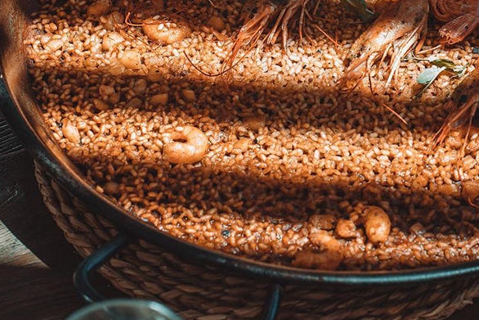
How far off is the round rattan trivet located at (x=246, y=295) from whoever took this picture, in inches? 34.3
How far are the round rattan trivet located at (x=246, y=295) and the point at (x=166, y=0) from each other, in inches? 8.4
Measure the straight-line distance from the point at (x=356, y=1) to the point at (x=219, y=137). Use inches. 4.9
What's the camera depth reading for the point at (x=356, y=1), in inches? 39.2
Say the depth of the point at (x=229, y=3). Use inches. 39.7
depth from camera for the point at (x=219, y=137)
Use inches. 36.9
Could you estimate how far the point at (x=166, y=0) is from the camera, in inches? 39.6
